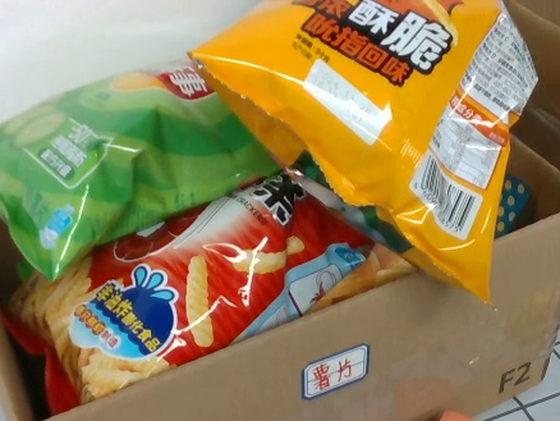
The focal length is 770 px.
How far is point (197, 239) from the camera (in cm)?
38.9
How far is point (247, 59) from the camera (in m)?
0.30
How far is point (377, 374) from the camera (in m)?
0.41
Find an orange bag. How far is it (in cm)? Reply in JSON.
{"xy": [402, 94], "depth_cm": 33.0}
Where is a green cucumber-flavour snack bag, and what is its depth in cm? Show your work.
Location: (127, 151)
Endpoints: (71, 92), (137, 231)
Span in pixels = √((137 - 71)² + (231 - 92)²) = 154 px
Actual span ≈ 8.2 cm
Distance = focal length × actual span / span in pixels = 770 × 8.2 / 154 = 41.0 cm
